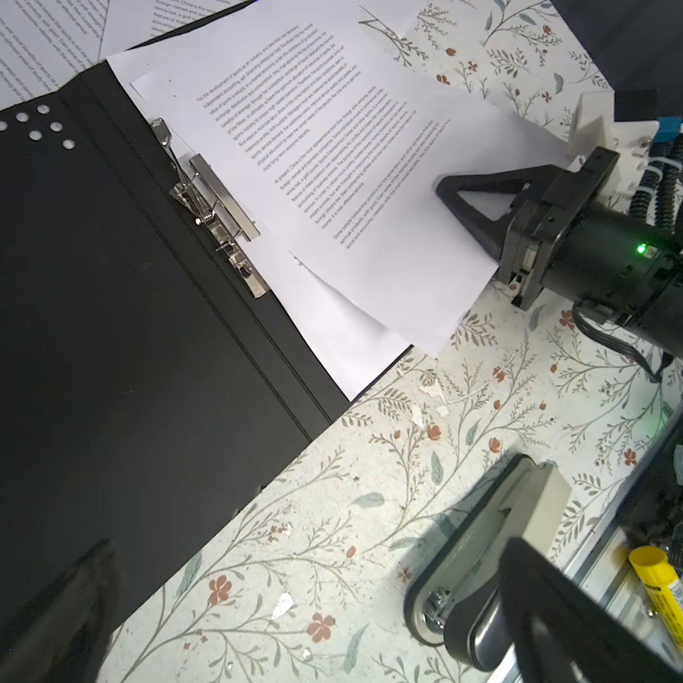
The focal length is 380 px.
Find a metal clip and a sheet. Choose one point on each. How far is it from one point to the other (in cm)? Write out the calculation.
Metal clip: pixel (185, 193), depth ≈ 28.5 cm
Sheet: pixel (329, 136), depth ≈ 33.3 cm
Difference in the image plane ≈ 12.7 cm
Depth difference = 33.3 - 28.5 = 4.8 cm
Straight-line distance = √(difference in the image plane² + depth difference²) = √(12.7² + 4.8²) = 13.6 cm
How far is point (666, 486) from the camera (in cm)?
34.5
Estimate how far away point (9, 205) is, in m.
0.259
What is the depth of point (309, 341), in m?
0.294
